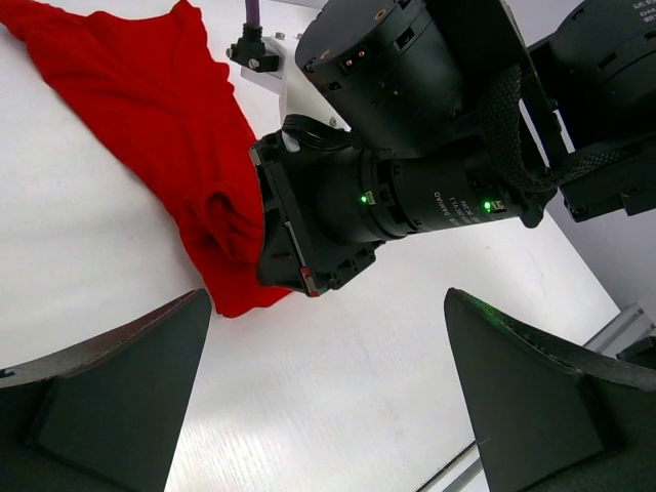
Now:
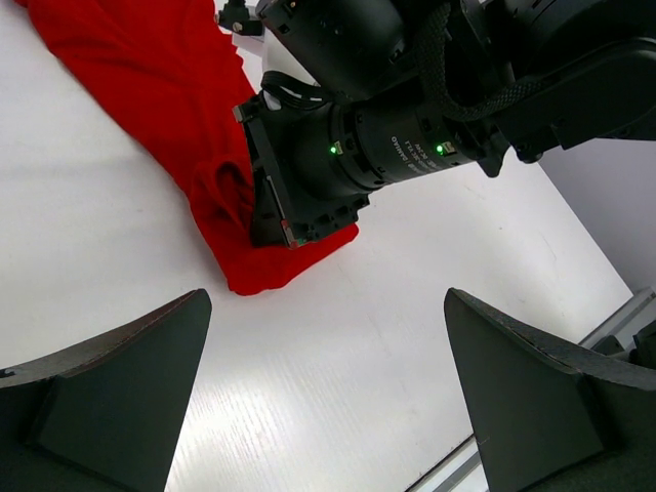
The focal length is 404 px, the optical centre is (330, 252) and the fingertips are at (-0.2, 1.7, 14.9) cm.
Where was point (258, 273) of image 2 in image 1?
[245, 295]
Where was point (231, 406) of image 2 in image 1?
[218, 430]
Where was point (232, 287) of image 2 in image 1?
[219, 310]
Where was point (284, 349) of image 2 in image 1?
[271, 370]
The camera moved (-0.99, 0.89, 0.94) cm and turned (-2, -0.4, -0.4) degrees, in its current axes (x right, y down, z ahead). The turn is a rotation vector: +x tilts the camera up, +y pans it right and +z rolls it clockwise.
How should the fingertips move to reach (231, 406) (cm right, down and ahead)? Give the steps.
Match in image 1: (218, 430)
Lens distortion: small
Without the rotation = (218, 430) rotated by (2, 0.4, 0.4) degrees = (221, 412)
Shift in x = 221 − 231 = -10 px
Pixels from centre = 221 − 330 = -109 px
Depth = (focal length × move right − pixels from centre × move ahead) / shift = (404 × (-0.99) − (-109) × 0.94) / (-10) = (-399.96 − (-102.46)) / (-10) = -297.5 / (-10) = 29.8 cm
Right of the camera = (x − centre x) × depth / focal length = (231 − 330) × 29.8 / 404 = -7.3 cm
Down from the camera = (y − centre y) × depth / focal length = (406 − 252) × 29.8 / 404 = 11.4 cm
From the fingertips = (right, down, depth) − fingertips = (-7.3, 11.4, 29.8) − (-0.2, 1.7, 14.9) = (-7.1, 9.7, 14.9) cm
Between the fingers? no
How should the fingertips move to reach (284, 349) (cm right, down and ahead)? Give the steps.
Match in image 1: (271, 370)
Lens distortion: small
Without the rotation = (271, 370) rotated by (2, 0.4, 0.4) degrees = (274, 354)
Shift in x = 274 − 284 = -10 px
Pixels from centre = 274 − 330 = -56 px
Depth = (focal length × move right − pixels from centre × move ahead) / shift = (404 × (-0.99) − (-56) × 0.94) / (-10) = (-399.96 − (-52.64)) / (-10) = -347.32 / (-10) = 34.7 cm
Right of the camera = (x − centre x) × depth / focal length = (284 − 330) × 34.7 / 404 = -4.0 cm
Down from the camera = (y − centre y) × depth / focal length = (349 − 252) × 34.7 / 404 = 8.3 cm
From the fingertips = (right, down, depth) − fingertips = (-4.0, 8.3, 34.7) − (-0.2, 1.7, 14.9) = (-3.8, 6.6, 19.8) cm
Between the fingers? no
